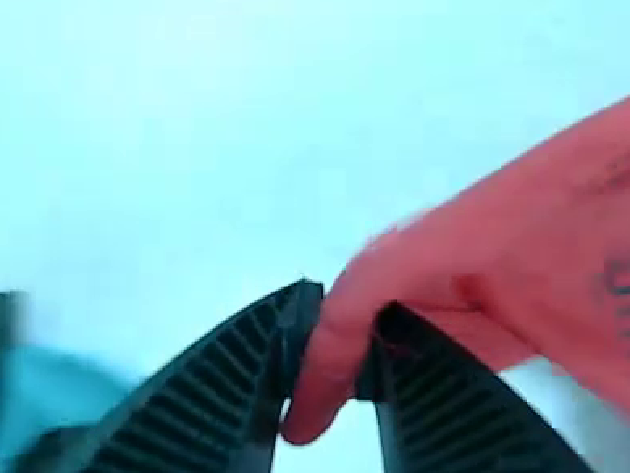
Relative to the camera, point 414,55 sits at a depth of 11.3 in.
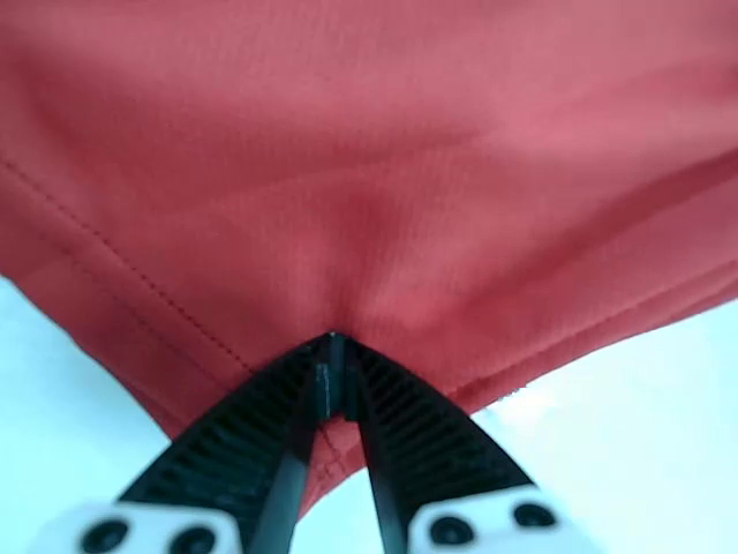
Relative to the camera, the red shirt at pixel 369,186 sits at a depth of 4.8 in.
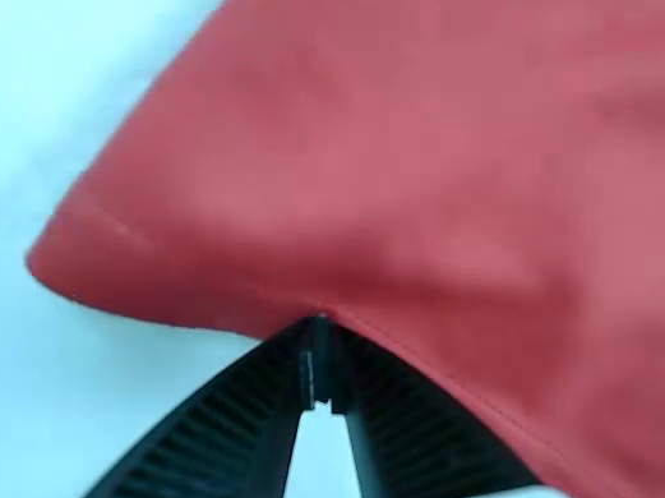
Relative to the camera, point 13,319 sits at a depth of 5.4 in.
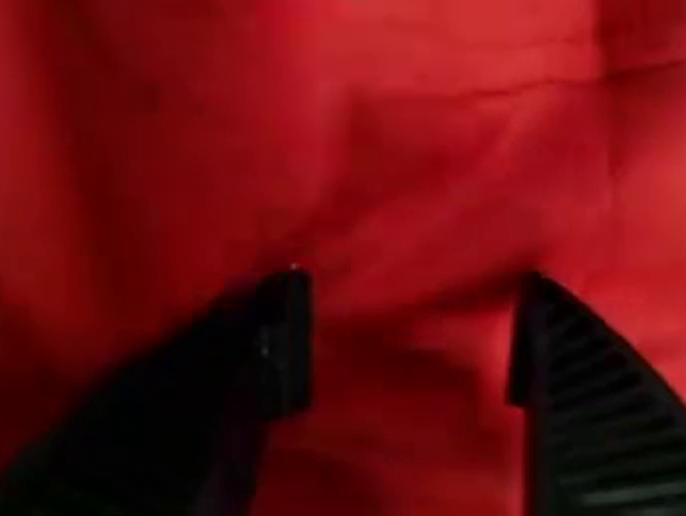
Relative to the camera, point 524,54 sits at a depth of 5.4 in.
